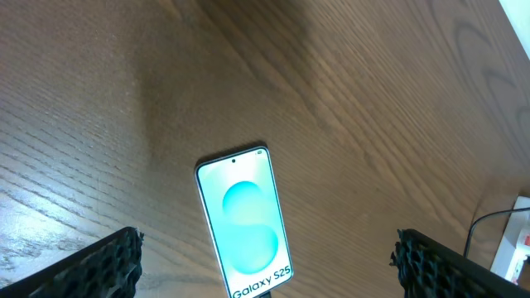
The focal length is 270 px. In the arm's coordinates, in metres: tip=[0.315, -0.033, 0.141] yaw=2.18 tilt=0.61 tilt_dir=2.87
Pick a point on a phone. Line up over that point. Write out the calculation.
Phone: at (236, 185)
Where the gripper would land: (181, 174)
Gap right in the image ~ 0.047 m
Gap up in the image ~ -0.011 m
Image right, in the arm's axes = (cos(yaw), sin(yaw)) = (cos(2.18), sin(2.18)) = (-0.572, 0.820)
Image up, in the arm's axes = (-sin(yaw), cos(yaw)) = (-0.820, -0.572)
Move = gap right * image right + gap up * image up = 0.047 * (-0.572, 0.820) + (-0.011) * (-0.820, -0.572) = (-0.018, 0.045) m
Goal = tip + move = (0.315, -0.033) + (-0.018, 0.045) = (0.297, 0.012) m
Distance to move = sqrt((-0.018)**2 + 0.045**2) = 0.048 m
Lined up to begin with (within 0.02 m)? 0.048 >= 0.02, so no
